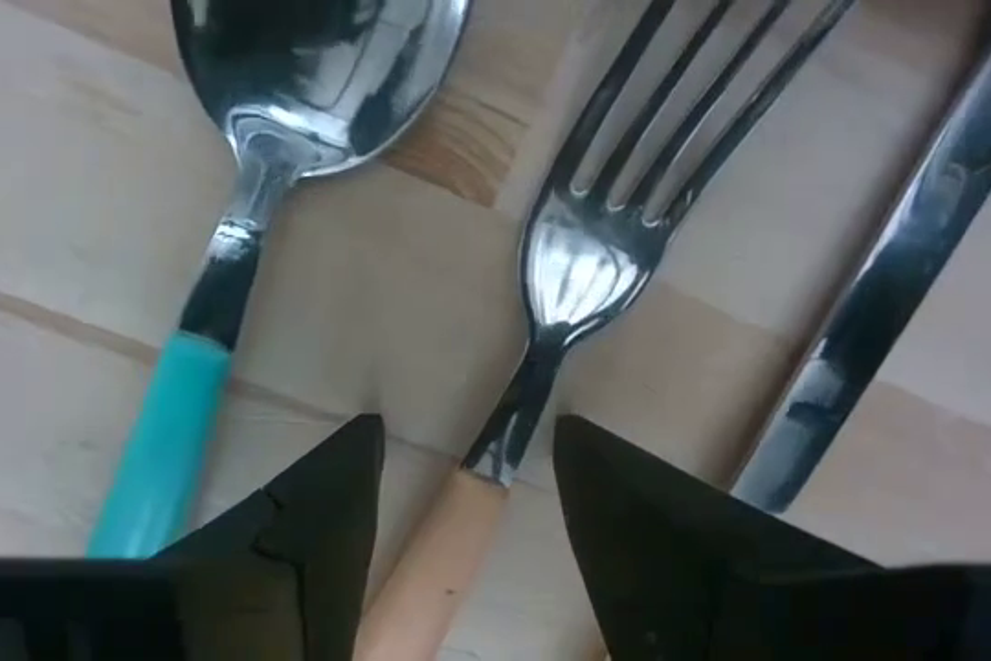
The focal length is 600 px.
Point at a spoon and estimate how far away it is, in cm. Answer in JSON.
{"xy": [316, 72], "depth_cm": 8.4}
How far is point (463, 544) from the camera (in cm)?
10.5
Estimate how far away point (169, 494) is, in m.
0.097
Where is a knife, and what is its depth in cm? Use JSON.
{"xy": [947, 190], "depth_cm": 9.2}
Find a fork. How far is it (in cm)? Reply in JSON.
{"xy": [597, 237], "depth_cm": 9.5}
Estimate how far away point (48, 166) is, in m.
0.092
